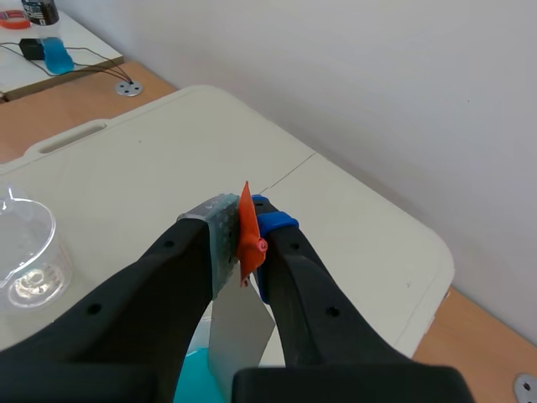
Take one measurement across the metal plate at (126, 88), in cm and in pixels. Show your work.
Physical size ≈ 7.5 cm
Edges: (115, 87), (142, 89)
Size in pixels = √((142 - 115)² + (89 - 87)²) = 27 px
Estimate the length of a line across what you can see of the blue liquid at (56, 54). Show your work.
Physical size ≈ 6.1 cm
Edges: (44, 59), (66, 51)
Size in pixels = √((66 - 44)² + (59 - 51)²) = 23 px
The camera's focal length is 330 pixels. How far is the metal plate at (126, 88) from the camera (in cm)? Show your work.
Depth = focal length · physical size / size in pixels = 330 · 7.5 / 27 = 91.7 cm
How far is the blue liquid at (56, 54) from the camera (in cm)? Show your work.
Depth = focal length · physical size / size in pixels = 330 · 6.1 / 23 = 87.5 cm
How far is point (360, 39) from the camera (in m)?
0.537
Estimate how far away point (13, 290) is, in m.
0.298
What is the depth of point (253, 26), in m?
0.661
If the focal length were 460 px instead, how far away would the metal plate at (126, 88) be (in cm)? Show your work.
Depth = focal length · physical size / size in pixels = 460 · 7.5 / 27 = 127.8 cm
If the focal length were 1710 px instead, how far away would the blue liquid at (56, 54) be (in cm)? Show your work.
Depth = focal length · physical size / size in pixels = 1710 · 6.1 / 23 = 453.5 cm
